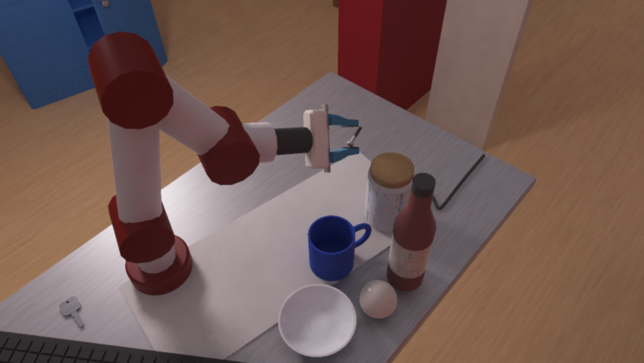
**I want to know how far the mug @ (x=333, y=240) is from the camera. [m] Roughly is fine. Tell me briefly.**
It's roughly 0.86 m from the lens.

**What's the camera depth reading for the jar @ (x=387, y=189)? [m] Roughly is fine. Tell me briefly.**
The depth is 0.80 m.

**Order the ball @ (x=378, y=299) and the surface at (x=206, y=99) by distance to the camera: which is closest? Tell me briefly.**
Closer: the ball @ (x=378, y=299)

**Compare the depth of the surface at (x=160, y=220) and the surface at (x=582, y=278). Which is farther? Tell me briefly.**
The surface at (x=582, y=278) is further away.

